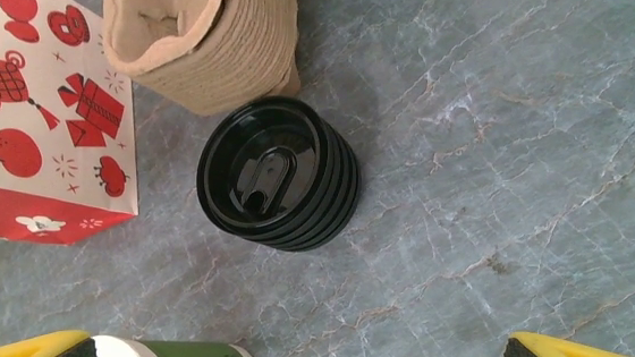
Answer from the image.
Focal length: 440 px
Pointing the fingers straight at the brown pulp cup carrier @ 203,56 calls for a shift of 0.054m left and 0.029m up.
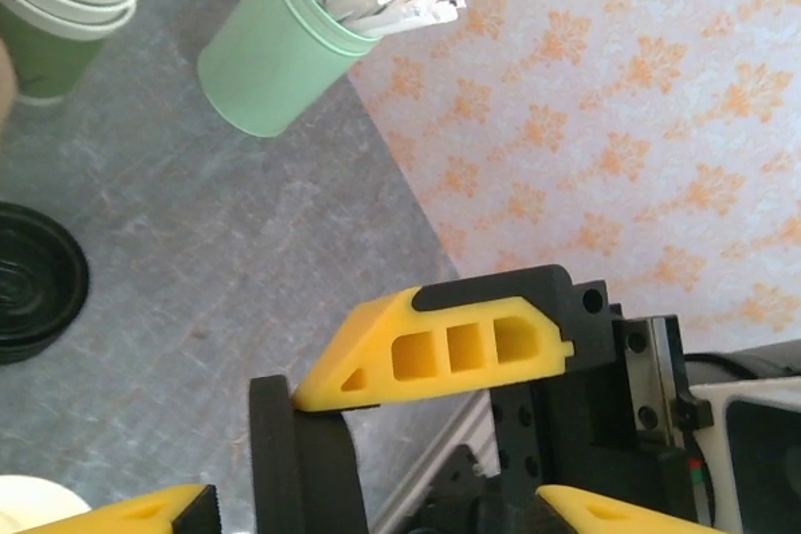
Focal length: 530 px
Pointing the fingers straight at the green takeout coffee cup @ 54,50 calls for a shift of 0.203m left and 0.078m up.
